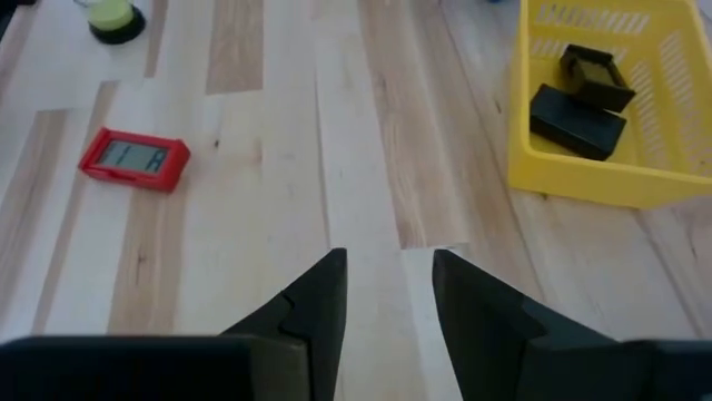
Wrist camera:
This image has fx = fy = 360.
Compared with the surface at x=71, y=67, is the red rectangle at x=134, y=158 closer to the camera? Yes
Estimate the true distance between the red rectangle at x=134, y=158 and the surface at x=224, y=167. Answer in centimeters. 6.1 centimetres
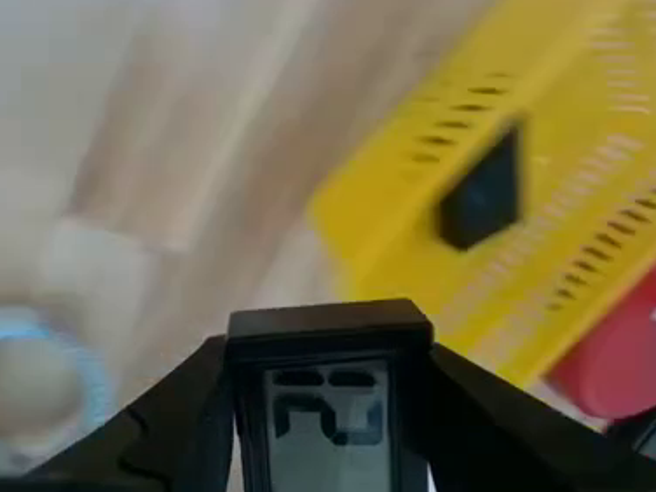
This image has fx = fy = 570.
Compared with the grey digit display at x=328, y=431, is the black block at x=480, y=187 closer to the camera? No
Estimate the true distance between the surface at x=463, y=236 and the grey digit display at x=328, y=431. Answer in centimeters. 15.7 centimetres
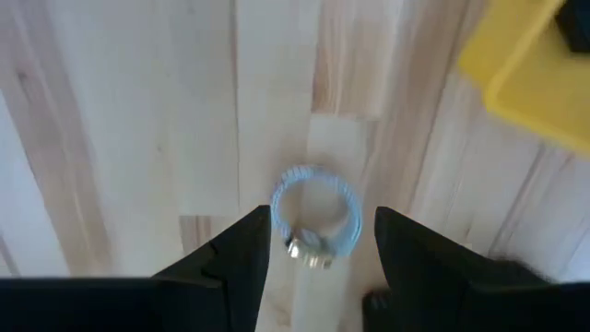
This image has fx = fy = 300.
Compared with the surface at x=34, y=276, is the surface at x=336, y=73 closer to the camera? Yes
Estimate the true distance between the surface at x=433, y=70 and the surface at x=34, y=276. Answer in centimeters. 32.1 centimetres
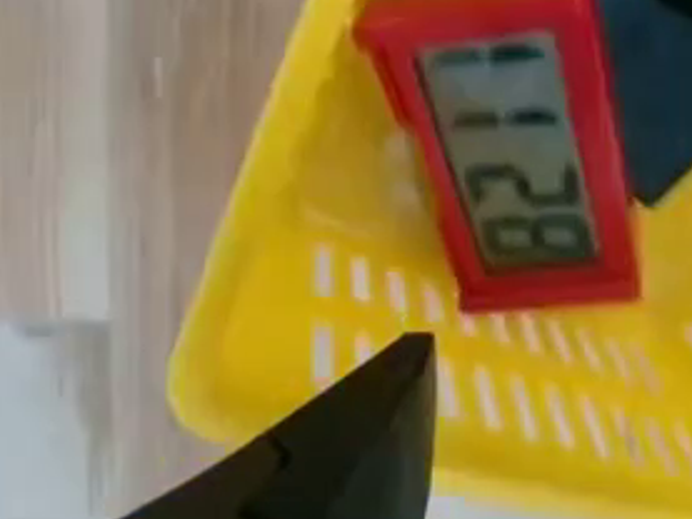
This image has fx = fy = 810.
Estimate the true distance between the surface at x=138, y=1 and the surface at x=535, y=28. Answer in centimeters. 6.9 centimetres
